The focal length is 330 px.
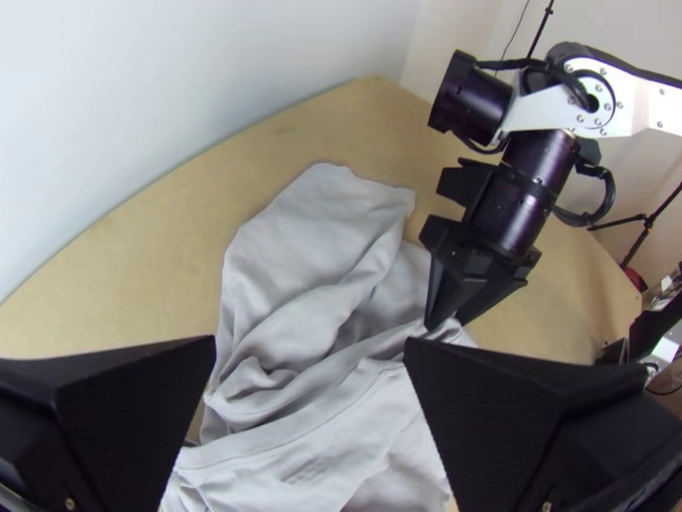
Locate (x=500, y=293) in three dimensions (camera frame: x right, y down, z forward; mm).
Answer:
(146, 33, 273)

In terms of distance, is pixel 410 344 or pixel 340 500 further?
pixel 340 500

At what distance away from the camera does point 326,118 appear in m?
0.522

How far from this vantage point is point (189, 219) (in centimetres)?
37.6

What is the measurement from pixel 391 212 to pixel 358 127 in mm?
195

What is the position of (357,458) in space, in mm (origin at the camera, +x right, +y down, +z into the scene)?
(17, 166, 232)

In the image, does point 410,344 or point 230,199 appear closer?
point 410,344

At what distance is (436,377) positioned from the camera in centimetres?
8.6

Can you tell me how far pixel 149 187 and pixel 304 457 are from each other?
38.7 cm

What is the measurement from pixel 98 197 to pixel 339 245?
33.8cm

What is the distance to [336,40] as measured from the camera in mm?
543

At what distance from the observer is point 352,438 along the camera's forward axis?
0.794 ft

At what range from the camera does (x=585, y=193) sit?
4.632 feet

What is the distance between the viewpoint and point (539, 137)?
200 millimetres

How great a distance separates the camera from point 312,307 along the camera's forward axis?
11.83 inches

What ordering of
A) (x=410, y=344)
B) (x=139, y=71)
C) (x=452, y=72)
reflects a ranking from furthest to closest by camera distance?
1. (x=139, y=71)
2. (x=452, y=72)
3. (x=410, y=344)

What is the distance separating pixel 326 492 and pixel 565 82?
35.0 centimetres

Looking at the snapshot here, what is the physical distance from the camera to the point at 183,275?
33.7 centimetres

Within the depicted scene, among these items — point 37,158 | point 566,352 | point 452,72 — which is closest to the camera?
point 452,72

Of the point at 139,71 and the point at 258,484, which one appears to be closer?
the point at 258,484

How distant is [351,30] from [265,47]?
0.748ft

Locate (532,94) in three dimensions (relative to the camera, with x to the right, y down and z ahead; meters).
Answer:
(0.135, -0.111, 0.178)

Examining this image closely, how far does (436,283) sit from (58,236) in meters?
0.471
